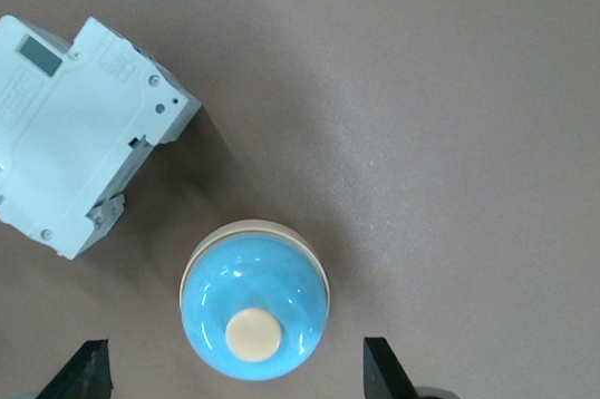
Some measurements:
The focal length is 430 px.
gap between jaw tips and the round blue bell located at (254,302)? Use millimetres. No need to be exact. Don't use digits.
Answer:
Twenty-two millimetres.
